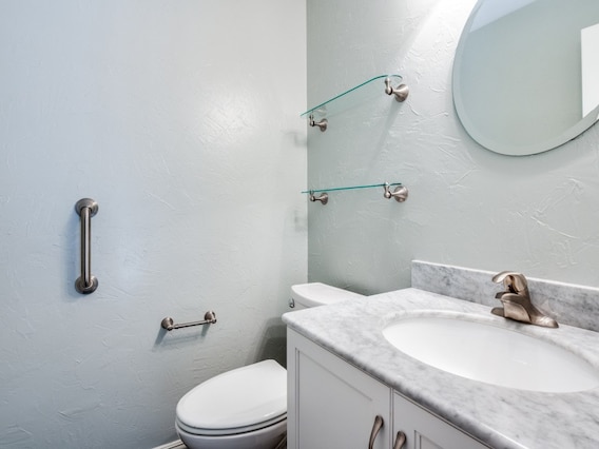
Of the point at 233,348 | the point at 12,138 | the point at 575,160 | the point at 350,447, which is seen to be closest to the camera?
the point at 350,447

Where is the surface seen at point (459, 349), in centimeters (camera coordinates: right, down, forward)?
(38, 30, 70)

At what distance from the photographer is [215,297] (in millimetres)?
1297

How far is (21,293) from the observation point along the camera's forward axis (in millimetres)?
963

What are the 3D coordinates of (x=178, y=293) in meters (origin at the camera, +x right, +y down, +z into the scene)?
(-0.51, 0.29, 1.22)

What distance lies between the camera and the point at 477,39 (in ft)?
2.69

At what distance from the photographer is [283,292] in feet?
4.84

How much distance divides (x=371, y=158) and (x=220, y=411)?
1035mm

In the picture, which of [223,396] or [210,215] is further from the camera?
[210,215]

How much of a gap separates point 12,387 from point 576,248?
5.52 ft

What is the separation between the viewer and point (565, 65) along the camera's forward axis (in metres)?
0.67

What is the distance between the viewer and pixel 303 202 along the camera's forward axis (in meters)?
1.53

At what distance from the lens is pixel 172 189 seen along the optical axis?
120 centimetres

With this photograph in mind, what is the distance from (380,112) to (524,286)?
75 centimetres

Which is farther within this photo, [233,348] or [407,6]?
[233,348]

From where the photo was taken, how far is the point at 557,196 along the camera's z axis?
2.22 feet

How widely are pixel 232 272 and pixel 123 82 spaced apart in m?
0.89

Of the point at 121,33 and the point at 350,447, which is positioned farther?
the point at 121,33

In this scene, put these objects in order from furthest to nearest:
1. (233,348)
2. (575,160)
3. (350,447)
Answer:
(233,348), (575,160), (350,447)

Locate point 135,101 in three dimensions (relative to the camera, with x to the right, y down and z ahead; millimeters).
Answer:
(-648, -484, 1130)

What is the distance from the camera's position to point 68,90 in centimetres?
102

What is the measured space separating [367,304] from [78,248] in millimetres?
1026

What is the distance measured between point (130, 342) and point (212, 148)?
861 mm
